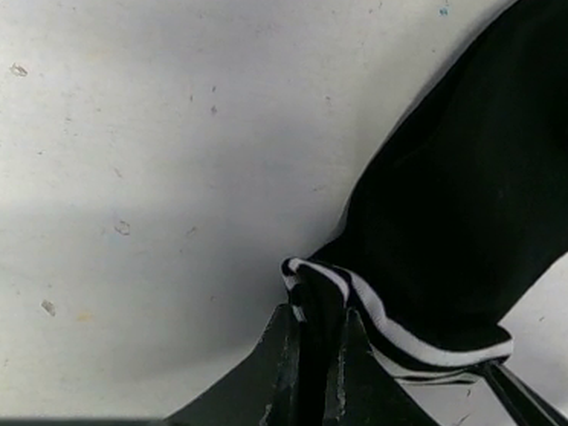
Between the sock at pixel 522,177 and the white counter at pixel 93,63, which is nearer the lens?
the white counter
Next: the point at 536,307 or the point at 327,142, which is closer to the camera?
the point at 327,142
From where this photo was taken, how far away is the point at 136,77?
11.7 cm
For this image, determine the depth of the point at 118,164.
12.4 cm
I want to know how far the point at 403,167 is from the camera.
14.2 cm
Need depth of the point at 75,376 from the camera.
14.5 cm
